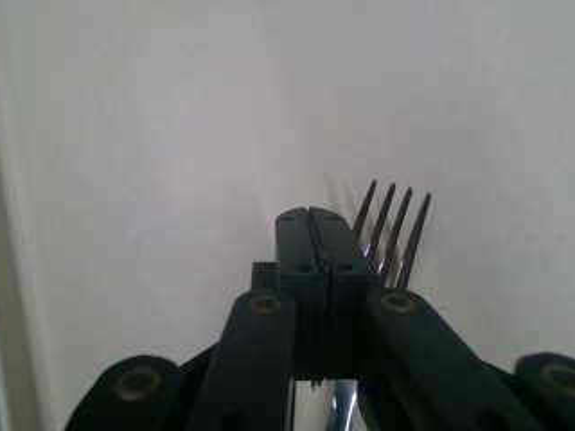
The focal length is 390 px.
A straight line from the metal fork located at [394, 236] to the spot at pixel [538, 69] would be 7.9 centimeters long.
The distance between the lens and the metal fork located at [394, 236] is 13.5 centimeters.
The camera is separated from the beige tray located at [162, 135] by 14.6 centimeters.
